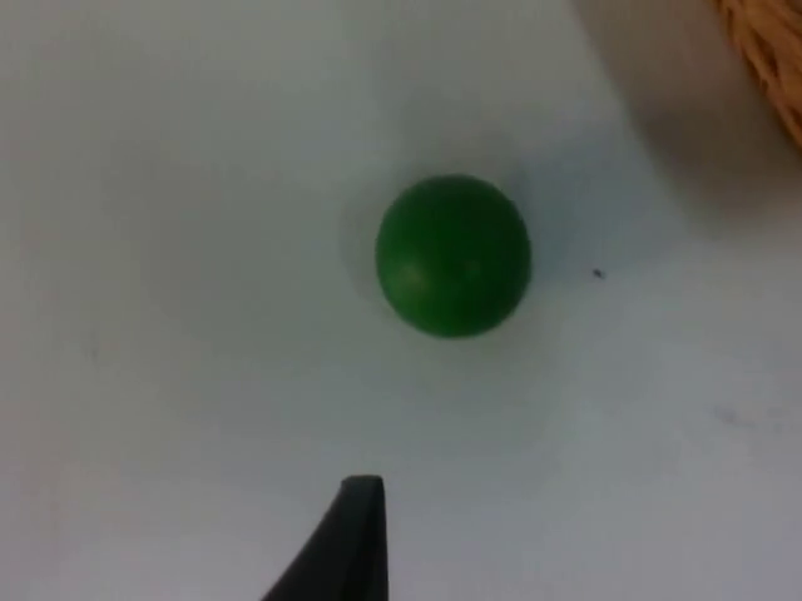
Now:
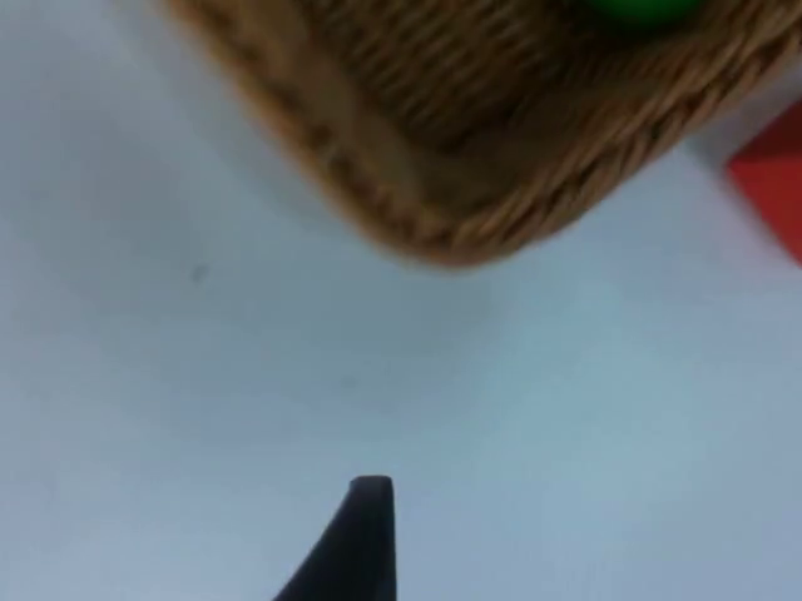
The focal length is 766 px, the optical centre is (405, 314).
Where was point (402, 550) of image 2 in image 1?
[757, 592]
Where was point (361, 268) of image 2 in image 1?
[755, 288]
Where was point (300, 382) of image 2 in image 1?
[677, 396]
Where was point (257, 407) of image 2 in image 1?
[631, 416]
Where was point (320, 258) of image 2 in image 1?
[715, 272]
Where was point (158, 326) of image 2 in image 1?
[547, 317]
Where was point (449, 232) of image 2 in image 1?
out of view
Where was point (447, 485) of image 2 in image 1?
out of view
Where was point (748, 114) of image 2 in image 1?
out of view
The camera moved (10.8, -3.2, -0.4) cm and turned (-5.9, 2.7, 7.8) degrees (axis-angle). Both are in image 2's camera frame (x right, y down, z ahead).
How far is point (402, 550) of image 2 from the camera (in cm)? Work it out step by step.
In image 1: (757, 592)
Lens distortion: small
Without the rotation = (757, 592) rotated by (5.9, -2.7, -7.8) degrees = (733, 456)
Parallax in x = 733 - 402 = 331 px
Pixels from centre = 733 - 405 = 328 px
Depth = (focal length * move right - pixels from centre * move ahead) / parallax = (766 * 10.8 - 328 * (-0.4)) / 331 = (8272.8 - (-131.2)) / 331 = 8404 / 331 = 25.4 cm
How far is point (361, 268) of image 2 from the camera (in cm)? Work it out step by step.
In image 1: (755, 288)
Lens distortion: small
Without the rotation = (755, 288) rotated by (5.9, -2.7, -7.8) degrees = (704, 165)
Parallax in x = 704 - 361 = 343 px
Pixels from centre = 704 - 405 = 299 px
Depth = (focal length * move right - pixels from centre * move ahead) / parallax = (766 * 10.8 - 299 * (-0.4)) / 343 = (8272.8 - (-119.6)) / 343 = 8392.4 / 343 = 24.5 cm
